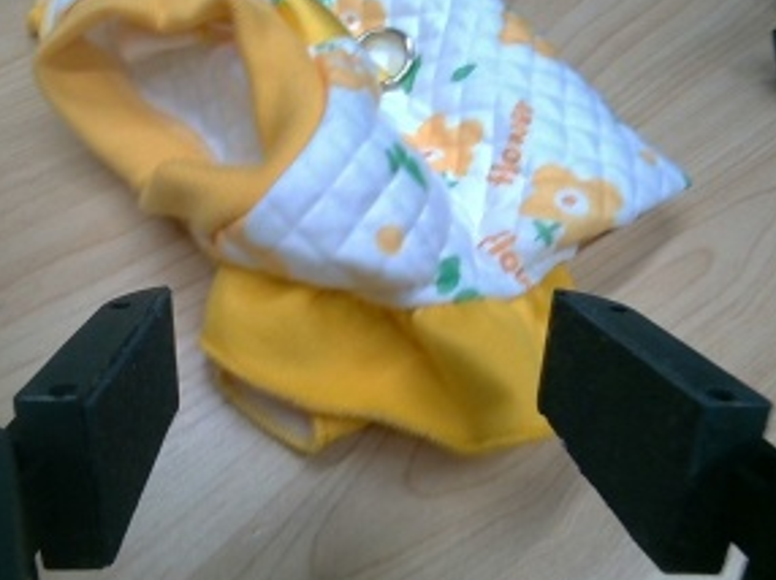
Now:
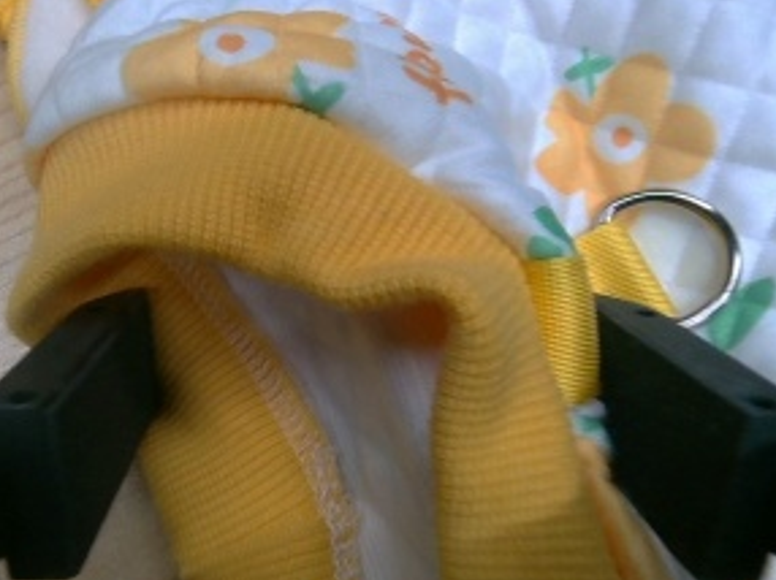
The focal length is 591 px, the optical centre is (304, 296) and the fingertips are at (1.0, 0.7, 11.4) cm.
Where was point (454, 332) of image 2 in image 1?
[238, 12]
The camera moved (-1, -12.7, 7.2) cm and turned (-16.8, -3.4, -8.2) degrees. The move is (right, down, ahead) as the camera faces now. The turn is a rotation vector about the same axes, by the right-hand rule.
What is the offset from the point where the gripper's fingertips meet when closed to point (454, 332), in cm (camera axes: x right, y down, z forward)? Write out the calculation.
Same point in image 1: (238, 12)
Lens distortion: small
With the camera's turn undone = (238, 12) rotated by (16.8, 3.4, 8.2) degrees = (327, -249)
Disparity in y = -249 - 332 = -581 px
Pixels from centre = -249 - 296 = -545 px
Depth = (focal length × move down - pixels from centre × move ahead) / disparity = (591 × (-12.7) - (-545) × 7.2) / (-581) = (-7505.7 - (-3924)) / (-581) = -3581.7 / (-581) = 6.2 cm
Right of the camera = (x - centre x) × depth / focal length = (454 - 304) × 6.2 / 591 = 1.6 cm
Down from the camera = (y - centre y) × depth / focal length = (332 - 296) × 6.2 / 591 = 0.4 cm
From the fingertips = (right, down, depth) - fingertips = (1.6, 0.4, 6.2) - (1.0, 0.7, 11.4) = (0.6, -0.3, -5.2) cm
Between the fingers? no
